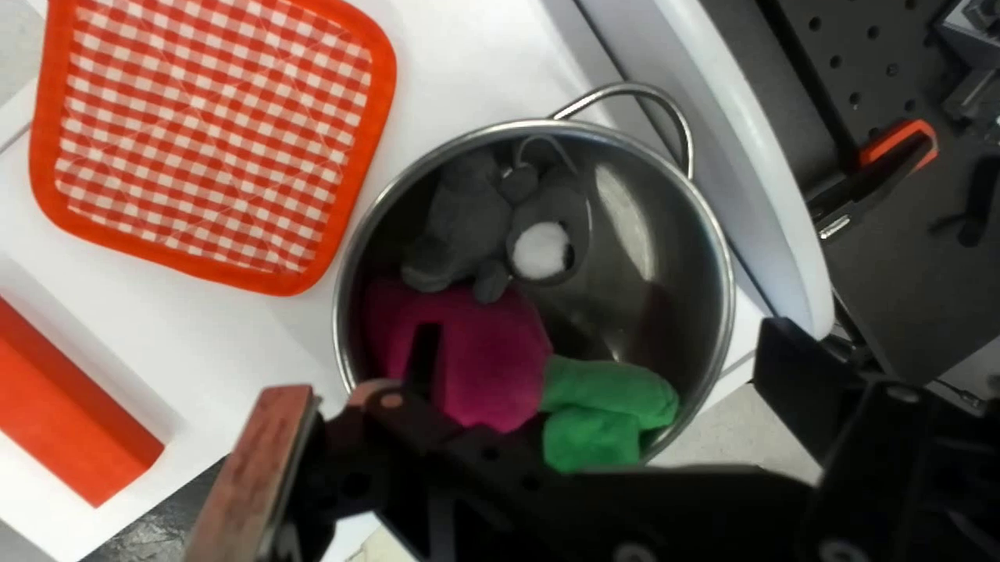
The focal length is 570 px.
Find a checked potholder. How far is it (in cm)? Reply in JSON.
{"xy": [212, 140], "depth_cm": 20.5}
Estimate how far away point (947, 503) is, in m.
0.12
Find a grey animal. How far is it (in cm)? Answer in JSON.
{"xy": [469, 222], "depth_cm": 19.1}
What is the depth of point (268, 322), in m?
0.23
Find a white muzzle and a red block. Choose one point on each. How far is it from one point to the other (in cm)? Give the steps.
White muzzle: pixel (539, 250), depth ≈ 20.0 cm
Red block: pixel (71, 407), depth ≈ 21.2 cm
Difference in the image plane ≈ 18.2 cm
Depth difference = 21.2 - 20.0 = 1.2 cm
Straight-line distance = √(difference in the image plane² + depth difference²) = √(18.2² + 1.2²) = 18.2 cm
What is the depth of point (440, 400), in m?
0.14
